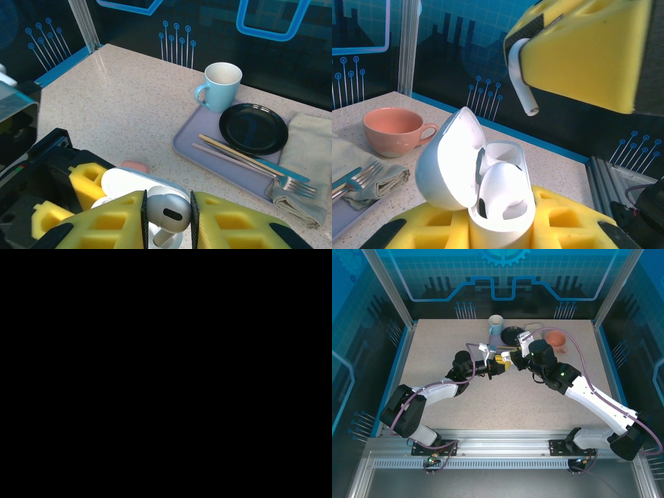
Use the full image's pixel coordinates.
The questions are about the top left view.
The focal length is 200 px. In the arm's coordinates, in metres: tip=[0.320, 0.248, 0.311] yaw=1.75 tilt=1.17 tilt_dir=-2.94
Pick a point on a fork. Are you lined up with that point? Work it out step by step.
Fork: at (303, 189)
Spot straight below the gripper: (169, 202)
Gap right in the picture ≈ 0.230 m
Gap up in the picture ≈ 0.117 m
Picture right, in the arm's axes = (cos(yaw), sin(yaw)) = (cos(1.75), sin(1.75)) = (-0.178, 0.984)
Picture up, in the arm's axes = (-sin(yaw), cos(yaw)) = (-0.984, -0.178)
Move = gap right × picture right + gap up × picture up = 0.230 × (-0.178, 0.984) + 0.117 × (-0.984, -0.178) = (-0.156, 0.205) m
Goal = tip + move = (0.320, 0.248) + (-0.156, 0.205) = (0.164, 0.453) m
Length of the move = √((-0.156)² + 0.205²) = 0.258 m
Lined up (within 0.02 m)? 0.258 ≥ 0.02, so no
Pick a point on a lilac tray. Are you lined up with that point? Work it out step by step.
Lilac tray: at (195, 131)
Spot straight below the gripper: (169, 202)
Gap right in the picture ≈ 0.048 m
Gap up in the picture ≈ 0.275 m
Picture right, in the arm's axes = (cos(yaw), sin(yaw)) = (cos(1.75), sin(1.75)) = (-0.178, 0.984)
Picture up, in the arm's axes = (-sin(yaw), cos(yaw)) = (-0.984, -0.178)
Move = gap right × picture right + gap up × picture up = 0.048 × (-0.178, 0.984) + 0.275 × (-0.984, -0.178) = (-0.279, -0.002) m
Goal = tip + move = (0.320, 0.248) + (-0.279, -0.002) = (0.041, 0.246) m
Length of the move = √((-0.279)² + (-0.002)²) = 0.279 m
Lined up (within 0.02 m)? 0.279 ≥ 0.02, so no
